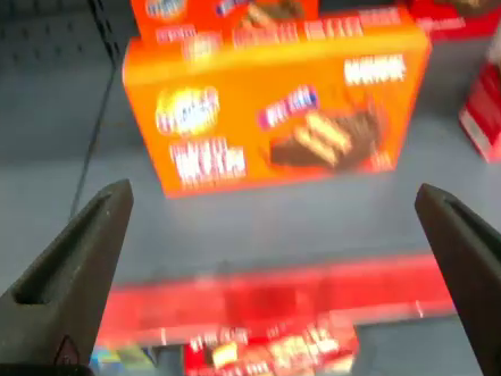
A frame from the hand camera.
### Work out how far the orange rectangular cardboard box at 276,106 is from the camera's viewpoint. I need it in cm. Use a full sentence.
The depth of the orange rectangular cardboard box at 276,106 is 24.8 centimeters.

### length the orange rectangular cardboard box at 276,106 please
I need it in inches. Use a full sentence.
At full length, the orange rectangular cardboard box at 276,106 measures close to 7.4 inches.

